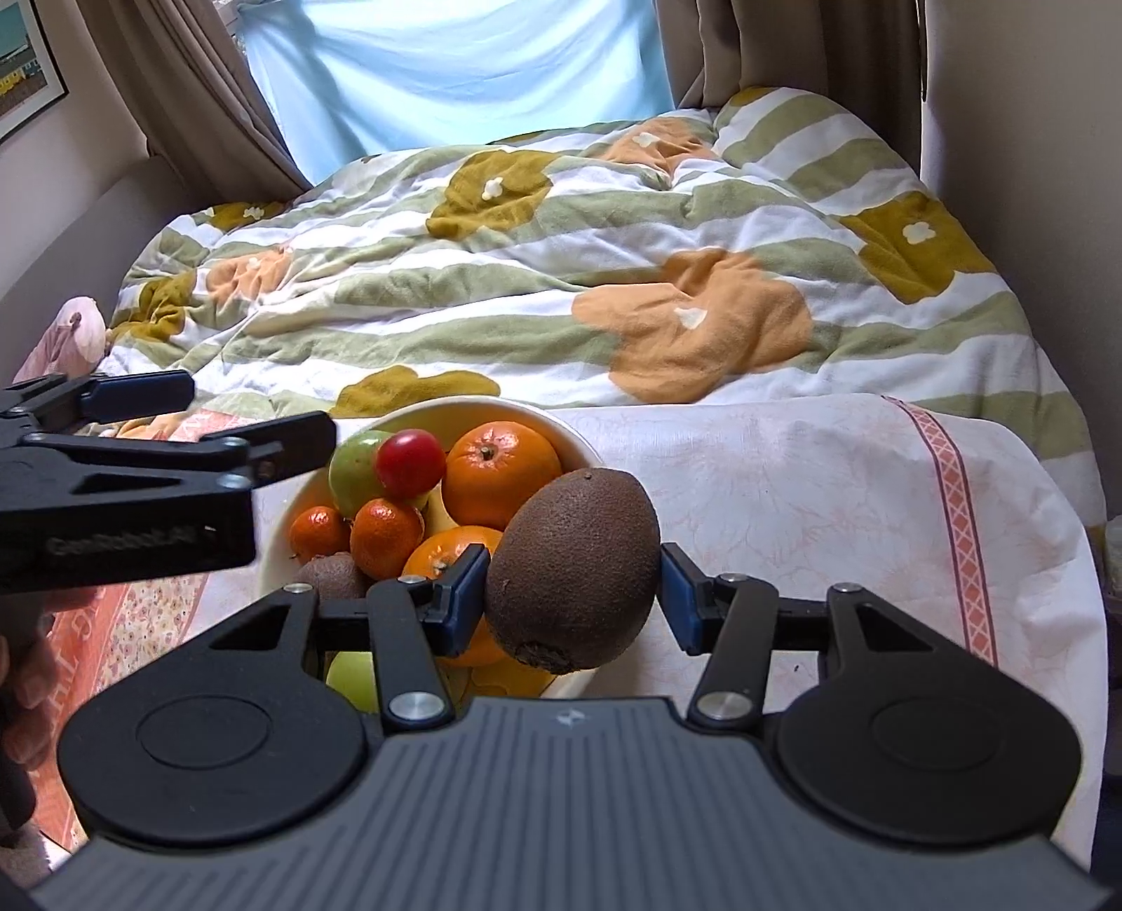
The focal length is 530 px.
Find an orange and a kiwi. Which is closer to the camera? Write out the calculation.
Orange: pixel (500, 463), depth ≈ 23.5 cm
Kiwi: pixel (574, 564), depth ≈ 11.8 cm
Comparison: 11.8 < 23.5
Answer: kiwi
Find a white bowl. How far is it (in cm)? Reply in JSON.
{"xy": [454, 415], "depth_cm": 28.8}
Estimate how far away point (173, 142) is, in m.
1.093
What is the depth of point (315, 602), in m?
0.084
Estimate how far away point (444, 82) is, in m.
1.175
